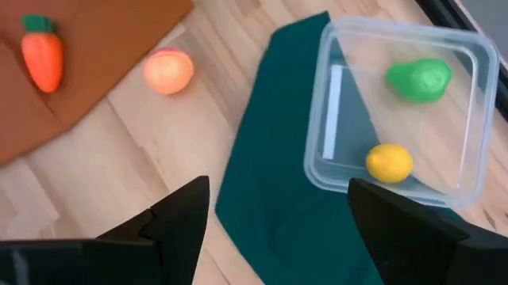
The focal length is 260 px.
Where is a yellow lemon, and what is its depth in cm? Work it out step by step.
Pixel: (389, 162)
Endpoints: (366, 163), (412, 163)
Size in the image = 412 - 366 = 46 px
True size ~ 4.6 cm
Distance = focal length * true size / size in the image = 260 * 4.6 / 46 = 26.0 cm
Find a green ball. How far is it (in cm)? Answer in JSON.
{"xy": [419, 79], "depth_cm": 26.7}
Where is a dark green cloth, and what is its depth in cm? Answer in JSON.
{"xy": [278, 182], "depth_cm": 31.0}
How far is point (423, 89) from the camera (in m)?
0.27
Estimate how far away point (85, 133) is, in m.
0.34
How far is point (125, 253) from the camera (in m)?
0.05
